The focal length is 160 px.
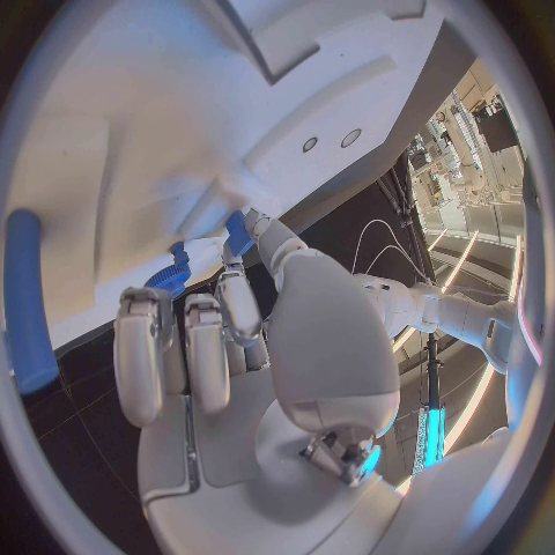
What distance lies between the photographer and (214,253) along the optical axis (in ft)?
0.72

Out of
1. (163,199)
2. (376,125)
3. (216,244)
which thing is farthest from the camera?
(216,244)

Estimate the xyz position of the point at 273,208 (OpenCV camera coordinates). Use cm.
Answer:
(0.1, -6.4, 17.3)

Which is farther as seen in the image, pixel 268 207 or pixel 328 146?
pixel 268 207

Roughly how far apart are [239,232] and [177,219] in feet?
0.17

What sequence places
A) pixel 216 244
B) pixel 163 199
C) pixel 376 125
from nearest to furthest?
1. pixel 163 199
2. pixel 376 125
3. pixel 216 244

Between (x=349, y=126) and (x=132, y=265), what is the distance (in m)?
0.19

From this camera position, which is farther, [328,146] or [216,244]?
[216,244]

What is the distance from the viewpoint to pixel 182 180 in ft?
0.23

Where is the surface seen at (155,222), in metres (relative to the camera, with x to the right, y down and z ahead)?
(-0.075, -0.028, 0.081)

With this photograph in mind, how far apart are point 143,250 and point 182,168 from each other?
67mm

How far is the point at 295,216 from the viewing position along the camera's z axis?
0.31 m

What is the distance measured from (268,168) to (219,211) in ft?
0.15

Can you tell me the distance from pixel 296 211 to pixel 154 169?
256mm

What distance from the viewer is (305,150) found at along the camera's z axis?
0.325 feet

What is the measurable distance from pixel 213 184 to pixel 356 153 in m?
0.18

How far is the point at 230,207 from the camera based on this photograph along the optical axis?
119mm

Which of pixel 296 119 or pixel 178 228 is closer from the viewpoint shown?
pixel 296 119

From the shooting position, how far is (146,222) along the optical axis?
0.245 feet

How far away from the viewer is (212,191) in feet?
0.30

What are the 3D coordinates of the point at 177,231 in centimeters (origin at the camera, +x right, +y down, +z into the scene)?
(-7.6, -2.9, 10.9)

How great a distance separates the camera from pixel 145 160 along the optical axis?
0.146ft

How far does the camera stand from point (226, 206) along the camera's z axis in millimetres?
114
